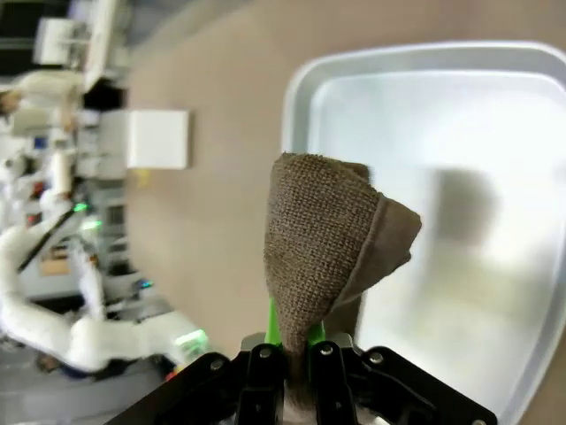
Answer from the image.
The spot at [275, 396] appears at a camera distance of 8.0 centimeters.
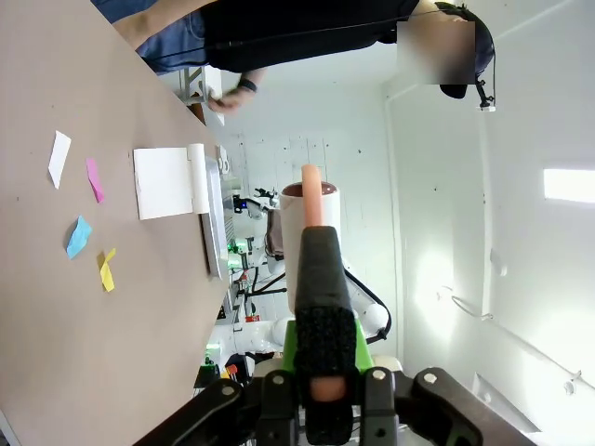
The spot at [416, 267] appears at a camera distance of 359.2 centimeters.
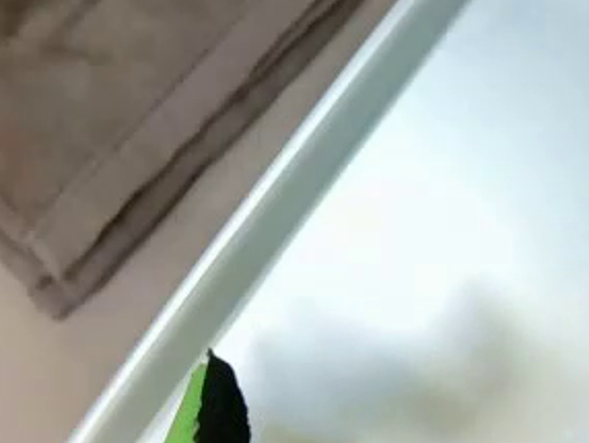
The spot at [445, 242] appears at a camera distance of 24.8 centimeters.
